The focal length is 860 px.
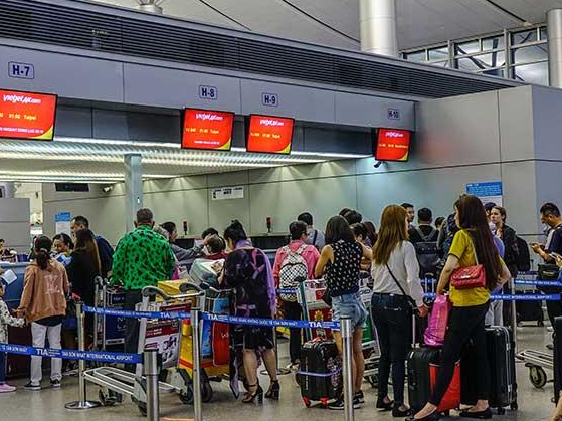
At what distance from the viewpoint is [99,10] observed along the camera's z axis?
439 inches

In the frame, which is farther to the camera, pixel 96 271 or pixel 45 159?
pixel 45 159

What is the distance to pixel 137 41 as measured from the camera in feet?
37.9

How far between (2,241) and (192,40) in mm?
7324

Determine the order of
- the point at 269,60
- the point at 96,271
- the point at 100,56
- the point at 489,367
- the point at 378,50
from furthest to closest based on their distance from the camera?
the point at 378,50, the point at 269,60, the point at 100,56, the point at 96,271, the point at 489,367

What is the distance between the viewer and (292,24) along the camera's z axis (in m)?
28.8

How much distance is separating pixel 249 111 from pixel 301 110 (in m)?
1.09

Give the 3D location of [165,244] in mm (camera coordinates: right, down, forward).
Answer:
(-1072, 317, 7947)

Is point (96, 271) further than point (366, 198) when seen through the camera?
No

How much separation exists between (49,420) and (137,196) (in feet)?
20.6

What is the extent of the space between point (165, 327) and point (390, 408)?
193 centimetres

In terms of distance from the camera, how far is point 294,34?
97.5ft

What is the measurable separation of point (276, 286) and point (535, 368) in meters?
2.67

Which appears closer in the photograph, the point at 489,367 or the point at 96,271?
the point at 489,367

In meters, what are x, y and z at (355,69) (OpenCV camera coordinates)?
(1.27, -2.42, 14.93)

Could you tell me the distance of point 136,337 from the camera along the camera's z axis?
716 centimetres

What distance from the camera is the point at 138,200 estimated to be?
12.7 meters

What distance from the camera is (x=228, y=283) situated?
23.8ft

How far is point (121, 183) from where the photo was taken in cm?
1982

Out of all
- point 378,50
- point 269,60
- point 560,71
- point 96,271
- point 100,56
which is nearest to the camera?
point 96,271

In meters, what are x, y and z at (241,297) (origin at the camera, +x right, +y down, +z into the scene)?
(-0.33, 0.73, 7.20)

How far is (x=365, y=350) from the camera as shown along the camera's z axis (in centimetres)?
825

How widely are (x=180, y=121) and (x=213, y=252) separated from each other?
5.04 meters
